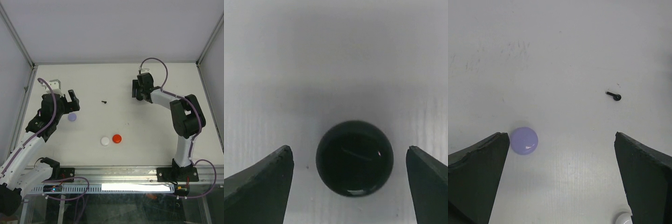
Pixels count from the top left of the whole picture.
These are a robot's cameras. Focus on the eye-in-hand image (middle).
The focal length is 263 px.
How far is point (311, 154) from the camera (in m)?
0.180
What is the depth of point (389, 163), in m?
0.161
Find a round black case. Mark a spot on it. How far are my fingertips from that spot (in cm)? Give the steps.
Where the fingertips would meet: at (350, 152), depth ≈ 14.9 cm
Round black case: at (354, 158), depth ≈ 16.0 cm
Forward = object depth - fingertip depth = 16.0 - 14.9 = 1.1 cm
Right of the fingertips ≈ 0.3 cm
Down from the fingertips ≈ 0.5 cm
Straight-line distance = sqrt(forward^2 + right^2 + down^2) = sqrt(1.1^2 + 0.3^2 + 0.5^2) = 1.2 cm
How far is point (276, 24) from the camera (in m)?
0.175
